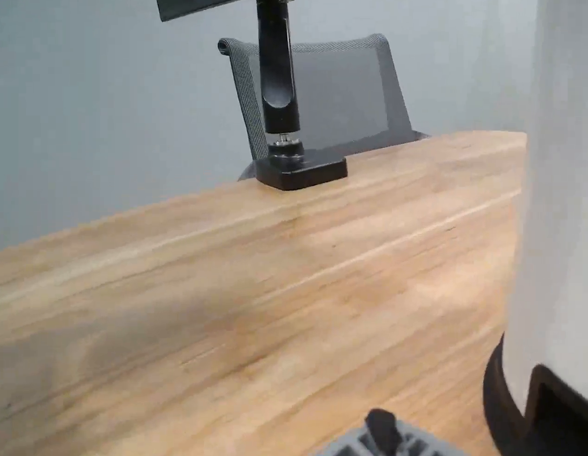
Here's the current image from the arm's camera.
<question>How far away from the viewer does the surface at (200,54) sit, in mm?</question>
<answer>1828 mm</answer>
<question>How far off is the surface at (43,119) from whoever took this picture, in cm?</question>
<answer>157.3 cm</answer>
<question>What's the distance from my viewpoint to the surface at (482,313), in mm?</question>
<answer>253 mm</answer>
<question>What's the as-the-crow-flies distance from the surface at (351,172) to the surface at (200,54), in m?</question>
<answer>1.409 m</answer>
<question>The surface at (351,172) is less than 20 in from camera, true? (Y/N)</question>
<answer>N</answer>
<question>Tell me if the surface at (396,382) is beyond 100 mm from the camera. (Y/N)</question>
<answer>Y</answer>
